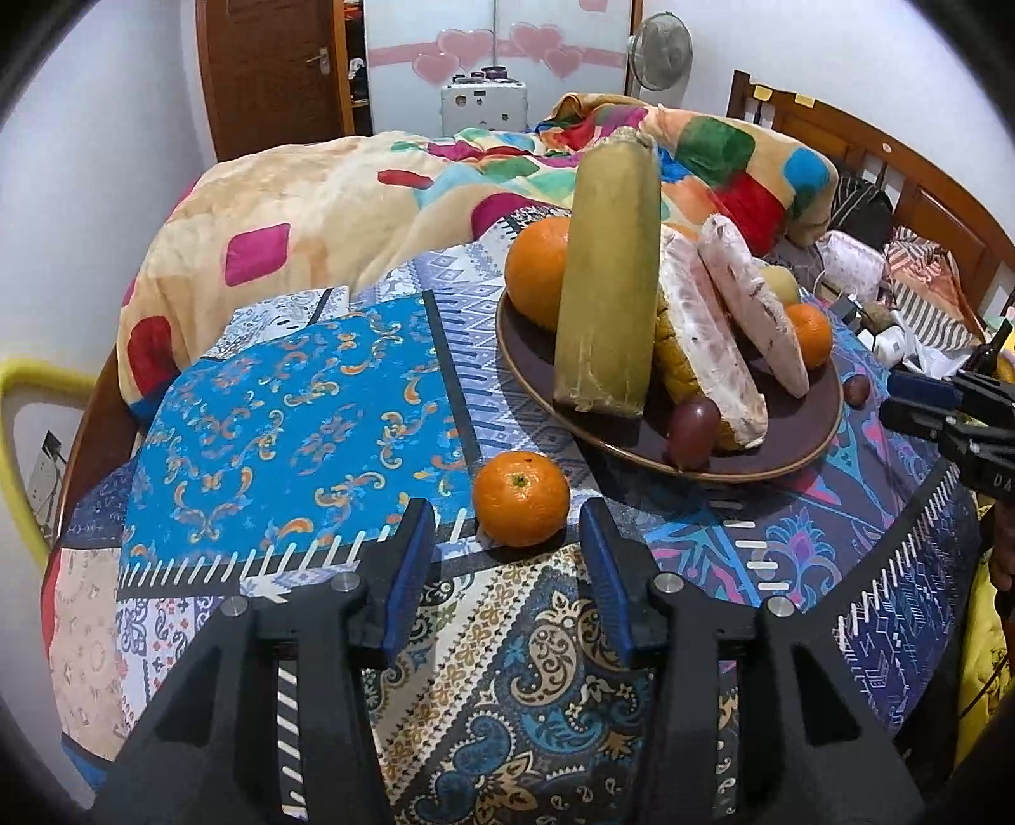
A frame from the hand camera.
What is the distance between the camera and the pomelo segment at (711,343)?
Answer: 13.7 cm
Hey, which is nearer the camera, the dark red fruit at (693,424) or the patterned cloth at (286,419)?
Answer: the dark red fruit
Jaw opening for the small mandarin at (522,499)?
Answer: 3.2 cm
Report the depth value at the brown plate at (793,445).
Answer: 13.7 cm
